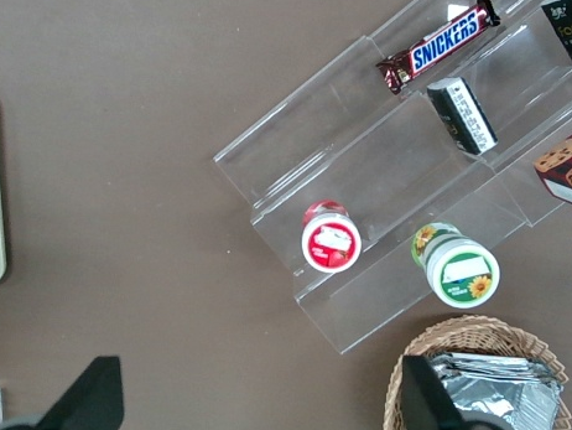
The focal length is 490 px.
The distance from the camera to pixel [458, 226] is 52.7 cm.
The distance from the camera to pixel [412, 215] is 58.1 cm.
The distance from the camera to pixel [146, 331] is 65.5 cm.
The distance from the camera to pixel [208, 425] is 68.5 cm.
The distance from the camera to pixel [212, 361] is 66.3 cm.
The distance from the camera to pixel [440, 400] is 11.6 cm.
